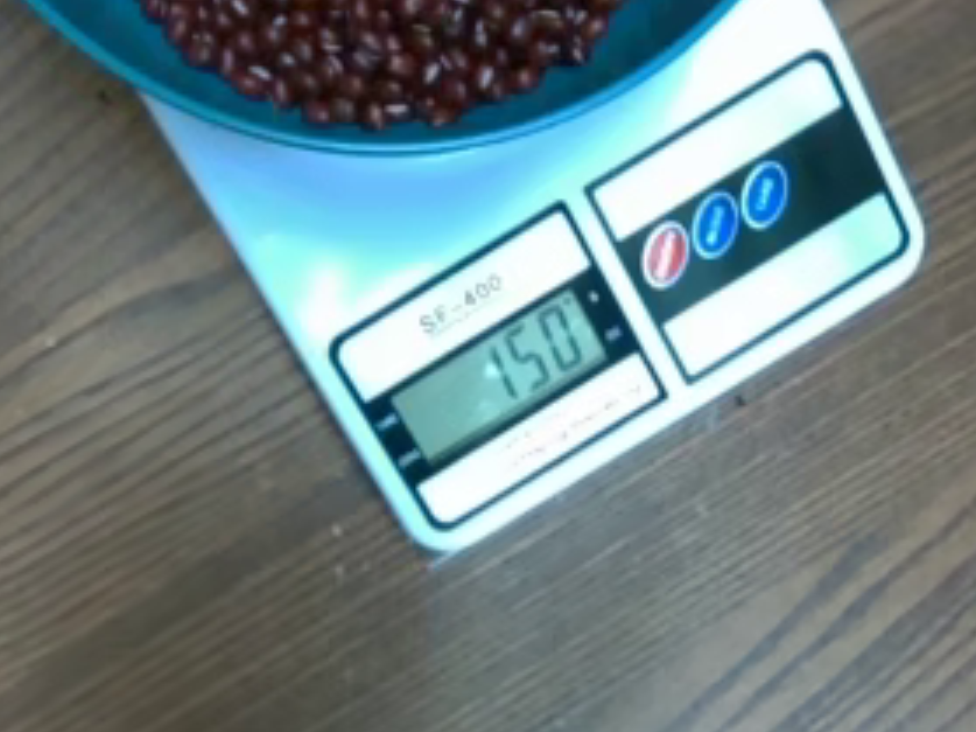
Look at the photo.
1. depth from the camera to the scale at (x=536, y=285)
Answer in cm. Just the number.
28.0
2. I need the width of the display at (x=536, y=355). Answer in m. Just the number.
0.021
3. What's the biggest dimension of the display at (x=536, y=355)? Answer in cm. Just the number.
5.4
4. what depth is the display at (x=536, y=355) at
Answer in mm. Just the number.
286
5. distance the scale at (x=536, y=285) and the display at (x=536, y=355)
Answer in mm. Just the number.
17
